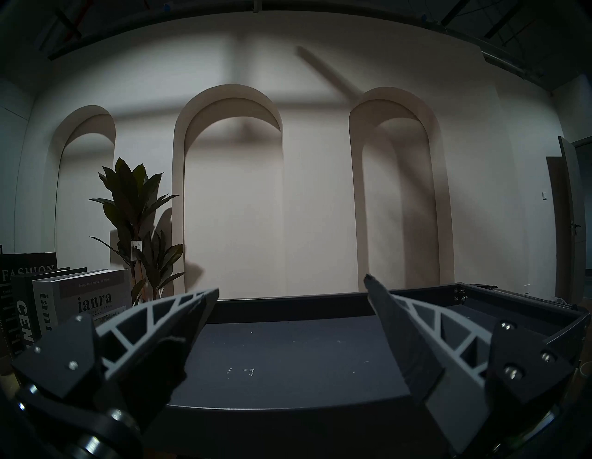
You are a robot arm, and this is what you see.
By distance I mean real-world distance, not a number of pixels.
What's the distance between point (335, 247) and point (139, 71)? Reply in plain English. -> The estimated distance from point (139, 71) to point (335, 247) is 2.11m.
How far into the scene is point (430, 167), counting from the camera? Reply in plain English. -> Along the camera's viewing axis, point (430, 167) is 1.84m out.
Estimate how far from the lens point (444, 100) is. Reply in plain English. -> The photo places point (444, 100) at a depth of 1.68m.
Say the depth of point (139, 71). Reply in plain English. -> The estimated depth of point (139, 71) from the camera is 1.55m.
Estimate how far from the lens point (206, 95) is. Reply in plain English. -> From where the picture was taken, point (206, 95) is about 1.63m away.
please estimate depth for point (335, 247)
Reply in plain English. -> Point (335, 247) lies at roughly 1.57m from the camera.
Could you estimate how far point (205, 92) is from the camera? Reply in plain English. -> As far as I can tell, point (205, 92) is 1.59m from the camera.
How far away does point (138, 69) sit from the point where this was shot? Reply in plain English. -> Relative to the camera, point (138, 69) sits at a depth of 1.55m.
